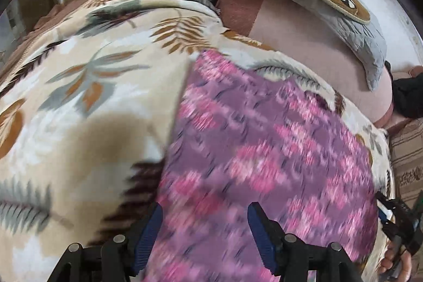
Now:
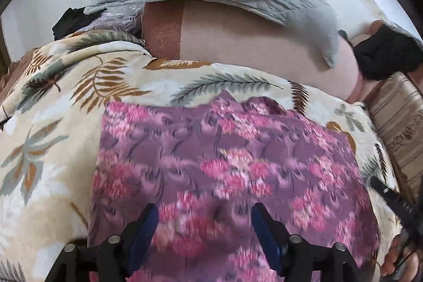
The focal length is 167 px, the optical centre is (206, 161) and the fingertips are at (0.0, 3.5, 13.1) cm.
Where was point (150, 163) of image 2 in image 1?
[236, 109]
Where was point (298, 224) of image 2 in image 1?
[328, 197]
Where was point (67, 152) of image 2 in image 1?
[148, 79]
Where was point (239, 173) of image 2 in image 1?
[297, 142]
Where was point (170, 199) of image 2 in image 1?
[252, 142]
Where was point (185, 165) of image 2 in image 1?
[263, 120]
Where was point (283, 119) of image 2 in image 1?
[330, 116]
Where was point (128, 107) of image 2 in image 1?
[221, 60]
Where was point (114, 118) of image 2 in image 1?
[207, 64]
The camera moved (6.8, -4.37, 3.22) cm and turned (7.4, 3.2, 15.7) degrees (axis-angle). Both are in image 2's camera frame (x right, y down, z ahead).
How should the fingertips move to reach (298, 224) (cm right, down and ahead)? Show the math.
Same point in image 1: (328, 197)
Lens distortion: too large to triangulate
Estimated depth ~ 15.7 cm
Right of the camera ~ 10.4 cm
Down from the camera ~ 7.0 cm
Offset = (right, down, depth) - fingertips = (10.4, 7.0, 15.7) - (0.0, 3.5, 13.1) = (10.4, 3.5, 2.6) cm
Is that point where the fingertips would close? no
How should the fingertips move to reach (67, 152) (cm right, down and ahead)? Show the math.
Same point in image 1: (148, 79)
Lens distortion: too large to triangulate
Estimated depth ~ 15.7 cm
Right of the camera ~ -17.6 cm
Down from the camera ~ -1.2 cm
Offset = (right, down, depth) - fingertips = (-17.6, -1.2, 15.7) - (0.0, 3.5, 13.1) = (-17.6, -4.7, 2.6) cm
Is that point where the fingertips would close? no
